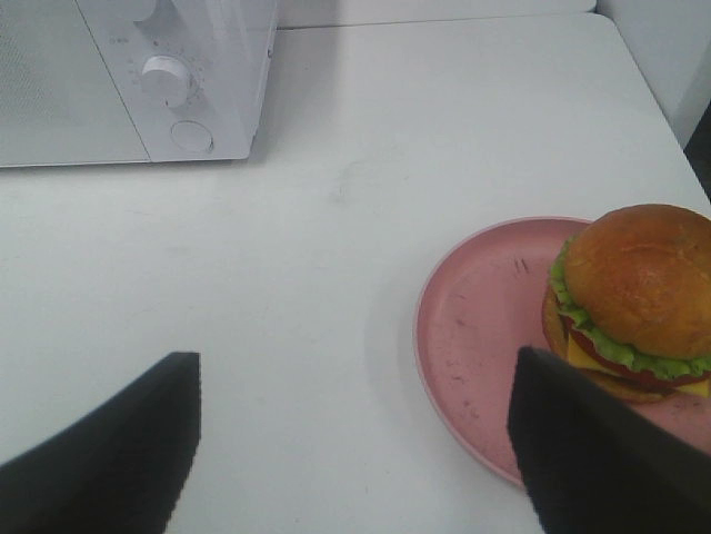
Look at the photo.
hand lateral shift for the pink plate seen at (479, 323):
right by 3.8 in
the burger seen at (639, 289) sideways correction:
right by 6.0 in
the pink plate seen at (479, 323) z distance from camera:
16.0 in
